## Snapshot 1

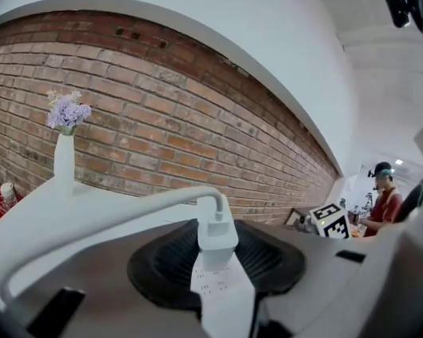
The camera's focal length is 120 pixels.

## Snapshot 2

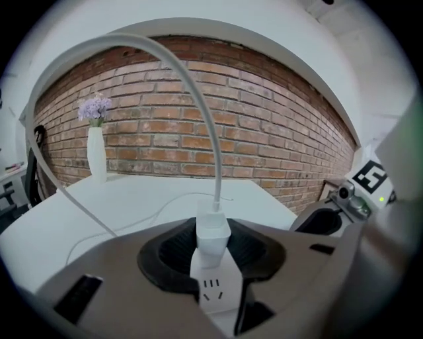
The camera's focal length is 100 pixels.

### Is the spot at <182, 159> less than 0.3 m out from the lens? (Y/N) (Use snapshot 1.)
N

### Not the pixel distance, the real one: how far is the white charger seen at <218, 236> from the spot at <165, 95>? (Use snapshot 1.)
0.49 m

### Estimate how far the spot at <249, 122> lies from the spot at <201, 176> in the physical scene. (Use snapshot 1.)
0.37 m

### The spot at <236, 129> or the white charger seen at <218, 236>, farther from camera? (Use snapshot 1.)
the spot at <236, 129>

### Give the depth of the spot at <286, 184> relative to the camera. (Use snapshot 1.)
0.91 m

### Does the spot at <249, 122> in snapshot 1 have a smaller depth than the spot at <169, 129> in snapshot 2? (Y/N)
N

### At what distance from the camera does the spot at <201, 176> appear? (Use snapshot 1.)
0.58 m

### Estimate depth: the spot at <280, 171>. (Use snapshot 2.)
0.53 m

